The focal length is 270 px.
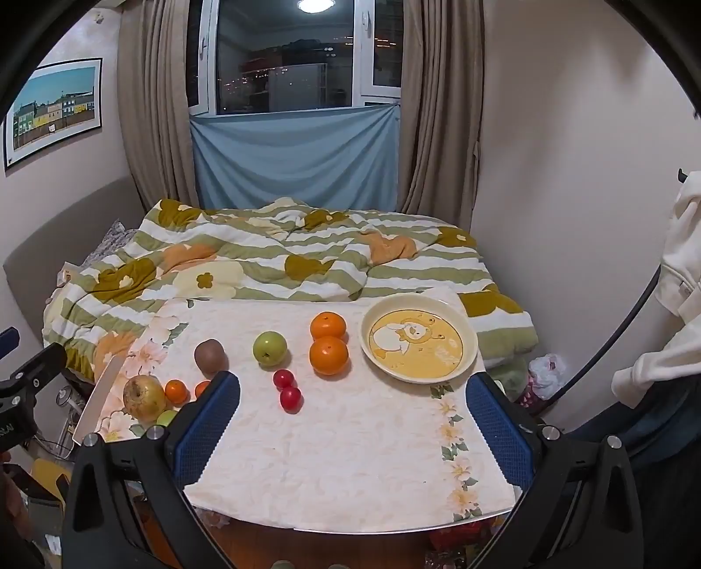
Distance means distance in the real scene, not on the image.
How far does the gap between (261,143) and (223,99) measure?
44.0cm

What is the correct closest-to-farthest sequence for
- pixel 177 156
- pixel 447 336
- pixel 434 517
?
pixel 434 517 → pixel 447 336 → pixel 177 156

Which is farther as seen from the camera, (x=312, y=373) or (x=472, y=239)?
(x=472, y=239)

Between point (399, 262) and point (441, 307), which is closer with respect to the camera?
point (441, 307)

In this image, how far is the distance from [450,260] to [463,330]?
63.2 cm

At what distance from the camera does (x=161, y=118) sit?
992mm

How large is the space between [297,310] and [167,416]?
1.024ft

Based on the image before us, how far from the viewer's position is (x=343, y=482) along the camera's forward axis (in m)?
0.267

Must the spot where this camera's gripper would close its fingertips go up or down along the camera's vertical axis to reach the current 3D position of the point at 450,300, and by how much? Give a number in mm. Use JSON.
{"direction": "up", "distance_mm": 36}

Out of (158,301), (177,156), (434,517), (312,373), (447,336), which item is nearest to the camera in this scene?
(434,517)

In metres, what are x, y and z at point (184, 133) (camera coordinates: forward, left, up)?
(1.103, 0.956, 0.955)

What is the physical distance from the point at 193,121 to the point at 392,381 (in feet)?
6.010

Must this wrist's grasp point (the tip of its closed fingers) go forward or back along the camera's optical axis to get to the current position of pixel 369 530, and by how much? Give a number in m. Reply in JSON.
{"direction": "forward", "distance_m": 0.087}

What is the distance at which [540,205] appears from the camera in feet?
2.529

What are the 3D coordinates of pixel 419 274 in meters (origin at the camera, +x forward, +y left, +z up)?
(0.958, -0.251, 0.092)

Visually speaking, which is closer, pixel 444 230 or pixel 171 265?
pixel 171 265

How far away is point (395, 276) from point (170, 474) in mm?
941

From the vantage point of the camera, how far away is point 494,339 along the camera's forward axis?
24.05 inches

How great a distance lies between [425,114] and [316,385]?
54.75 inches

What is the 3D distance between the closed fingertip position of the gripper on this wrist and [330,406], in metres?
0.255

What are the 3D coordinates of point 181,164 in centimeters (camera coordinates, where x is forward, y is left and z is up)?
(123.0, 102.0, 81.3)

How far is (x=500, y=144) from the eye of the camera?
971 millimetres

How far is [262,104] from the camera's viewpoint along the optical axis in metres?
1.249

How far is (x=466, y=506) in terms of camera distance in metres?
0.230

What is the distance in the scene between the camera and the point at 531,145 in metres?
0.747

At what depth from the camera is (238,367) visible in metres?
0.401

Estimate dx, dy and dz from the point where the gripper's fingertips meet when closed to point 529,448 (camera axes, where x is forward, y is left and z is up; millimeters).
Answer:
(-72, -51, -7)
